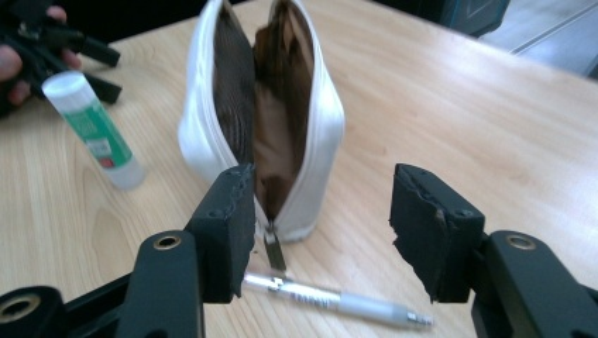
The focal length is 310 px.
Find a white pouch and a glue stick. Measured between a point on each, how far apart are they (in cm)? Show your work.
White pouch: pixel (264, 116), depth ≈ 31.3 cm
Glue stick: pixel (66, 89), depth ≈ 19.3 cm
Gap in the image plane ≈ 11.2 cm
Depth gap = 31.3 - 19.3 = 12.0 cm
Total distance = √(gap in the image plane² + depth gap²) = √(11.2² + 12.0²) = 16.4 cm
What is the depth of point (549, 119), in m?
0.288
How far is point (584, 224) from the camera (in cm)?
21.2
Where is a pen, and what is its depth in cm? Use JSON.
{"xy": [387, 313], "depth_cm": 18.0}
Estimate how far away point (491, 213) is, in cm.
22.2
